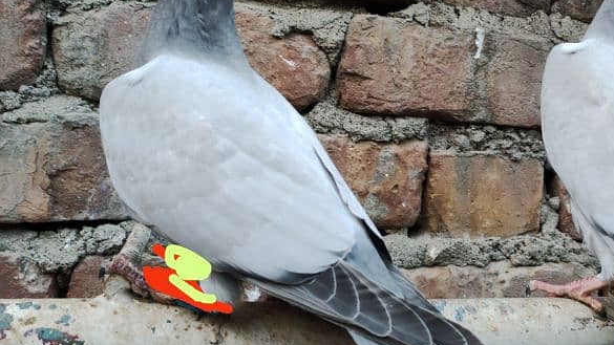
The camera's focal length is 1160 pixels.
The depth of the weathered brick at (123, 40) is 774 millimetres.
